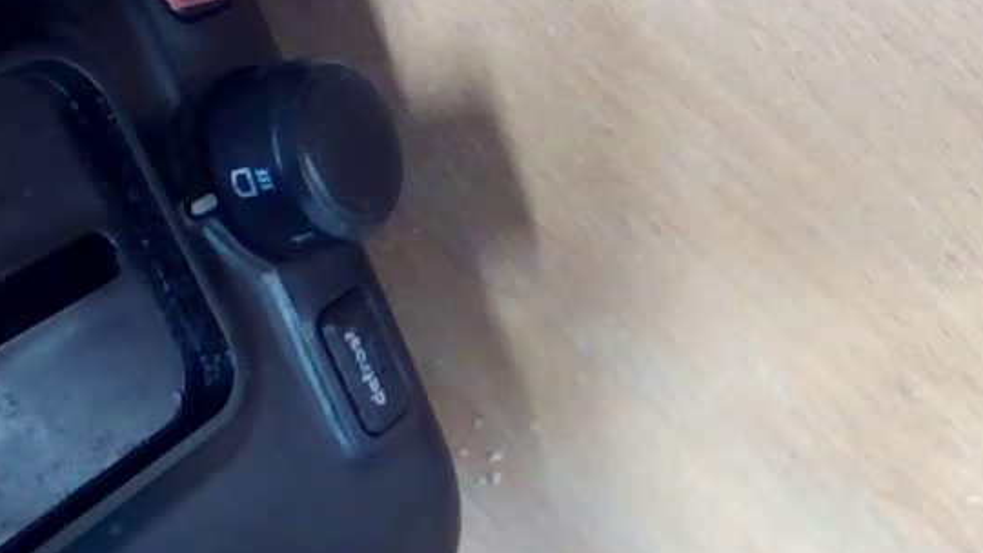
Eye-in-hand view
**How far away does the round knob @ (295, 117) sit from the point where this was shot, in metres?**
0.244 metres

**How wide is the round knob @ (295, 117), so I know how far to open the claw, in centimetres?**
3.6 centimetres

